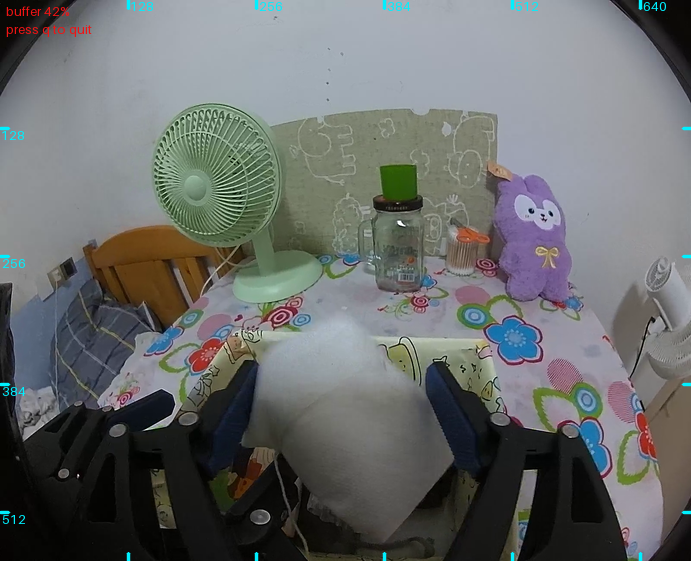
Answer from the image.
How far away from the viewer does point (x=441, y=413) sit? 8.7 cm
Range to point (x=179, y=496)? 3.9 cm
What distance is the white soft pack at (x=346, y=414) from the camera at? 8.4 cm
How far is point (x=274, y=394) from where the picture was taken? 9.1 cm
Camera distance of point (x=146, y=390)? 27.1 cm
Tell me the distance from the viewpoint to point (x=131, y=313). 72.5 cm
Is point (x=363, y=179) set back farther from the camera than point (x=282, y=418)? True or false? true
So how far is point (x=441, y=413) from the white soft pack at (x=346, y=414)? 3.6 cm
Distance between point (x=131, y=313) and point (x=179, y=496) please 99.4 cm
